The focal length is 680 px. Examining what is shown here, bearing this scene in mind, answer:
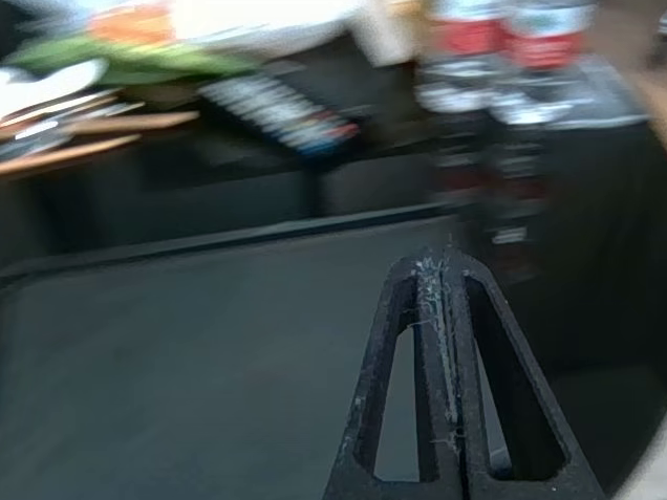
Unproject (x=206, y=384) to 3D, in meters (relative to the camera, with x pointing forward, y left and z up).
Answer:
(0.443, 0.082, -0.088)

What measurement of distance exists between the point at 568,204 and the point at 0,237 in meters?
0.466

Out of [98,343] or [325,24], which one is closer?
[98,343]

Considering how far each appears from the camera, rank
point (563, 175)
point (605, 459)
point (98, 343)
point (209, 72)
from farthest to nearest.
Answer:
1. point (209, 72)
2. point (563, 175)
3. point (98, 343)
4. point (605, 459)

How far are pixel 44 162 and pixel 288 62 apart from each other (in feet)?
0.919

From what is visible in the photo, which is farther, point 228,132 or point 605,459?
point 228,132

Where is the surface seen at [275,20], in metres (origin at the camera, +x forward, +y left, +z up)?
(0.724, 0.058, 0.233)

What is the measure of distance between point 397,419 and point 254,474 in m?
0.089

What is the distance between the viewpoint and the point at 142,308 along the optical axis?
1.637ft

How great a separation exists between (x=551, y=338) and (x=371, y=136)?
11.39 inches

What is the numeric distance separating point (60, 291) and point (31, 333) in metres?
0.041

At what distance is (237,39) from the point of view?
0.716m

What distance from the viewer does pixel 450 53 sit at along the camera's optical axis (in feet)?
2.151

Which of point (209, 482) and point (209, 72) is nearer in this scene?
point (209, 482)

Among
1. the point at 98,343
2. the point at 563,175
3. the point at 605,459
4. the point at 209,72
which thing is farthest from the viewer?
the point at 209,72

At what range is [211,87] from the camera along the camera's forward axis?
0.728 meters

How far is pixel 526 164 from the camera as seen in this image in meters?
0.610

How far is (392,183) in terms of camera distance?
606 millimetres

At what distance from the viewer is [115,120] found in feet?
2.283

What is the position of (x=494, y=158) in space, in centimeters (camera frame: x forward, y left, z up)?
(61.9, -14.6, 8.2)

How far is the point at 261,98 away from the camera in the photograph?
725 millimetres

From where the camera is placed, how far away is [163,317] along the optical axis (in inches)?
19.37

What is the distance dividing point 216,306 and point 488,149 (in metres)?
0.296
